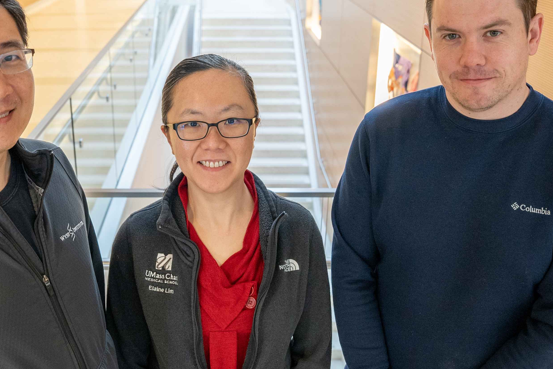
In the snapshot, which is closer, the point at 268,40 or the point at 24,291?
the point at 24,291

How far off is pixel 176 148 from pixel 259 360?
0.58 meters

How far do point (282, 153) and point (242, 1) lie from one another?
721 cm

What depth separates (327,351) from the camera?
1616mm

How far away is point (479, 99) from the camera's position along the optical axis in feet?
4.85

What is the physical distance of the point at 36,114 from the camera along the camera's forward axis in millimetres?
7668

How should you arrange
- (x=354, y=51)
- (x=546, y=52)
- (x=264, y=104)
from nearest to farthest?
1. (x=546, y=52)
2. (x=354, y=51)
3. (x=264, y=104)

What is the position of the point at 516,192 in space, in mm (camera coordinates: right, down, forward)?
(580, 20, 1512)

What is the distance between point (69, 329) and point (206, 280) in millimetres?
357

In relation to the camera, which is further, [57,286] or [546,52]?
[546,52]

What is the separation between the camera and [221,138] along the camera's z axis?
1.45 m

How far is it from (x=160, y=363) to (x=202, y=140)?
597mm

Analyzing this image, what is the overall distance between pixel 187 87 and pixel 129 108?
6.69 meters

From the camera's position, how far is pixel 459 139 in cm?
156

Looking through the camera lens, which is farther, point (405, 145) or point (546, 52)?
point (546, 52)

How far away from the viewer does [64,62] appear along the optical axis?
34.5ft

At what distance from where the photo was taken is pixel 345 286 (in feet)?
5.34

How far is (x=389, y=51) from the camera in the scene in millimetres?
6425

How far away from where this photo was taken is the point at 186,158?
1.46 meters

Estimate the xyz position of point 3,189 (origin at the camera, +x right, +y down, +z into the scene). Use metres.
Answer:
(-0.65, 0.01, 1.34)

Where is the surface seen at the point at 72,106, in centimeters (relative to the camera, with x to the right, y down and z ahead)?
(-154, -59, 428)

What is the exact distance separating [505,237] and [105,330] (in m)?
1.04

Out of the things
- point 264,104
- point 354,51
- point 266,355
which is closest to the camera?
point 266,355
